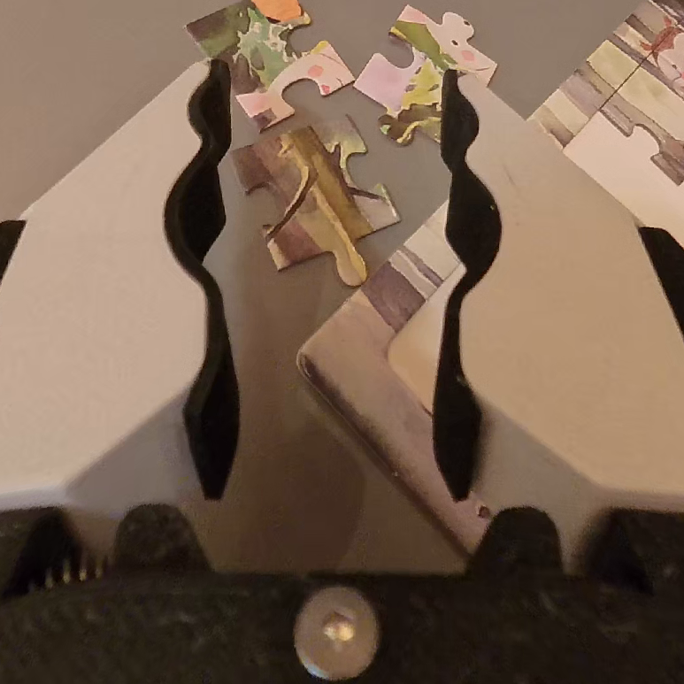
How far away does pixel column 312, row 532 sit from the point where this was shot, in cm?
around 16.0 cm
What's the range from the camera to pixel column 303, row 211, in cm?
around 16.9 cm
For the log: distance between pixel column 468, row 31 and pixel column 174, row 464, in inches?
around 6.4 in
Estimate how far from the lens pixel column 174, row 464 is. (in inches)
around 2.9 in
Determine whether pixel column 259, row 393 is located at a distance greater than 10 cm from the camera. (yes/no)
yes
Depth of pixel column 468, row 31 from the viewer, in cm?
around 19.2 cm
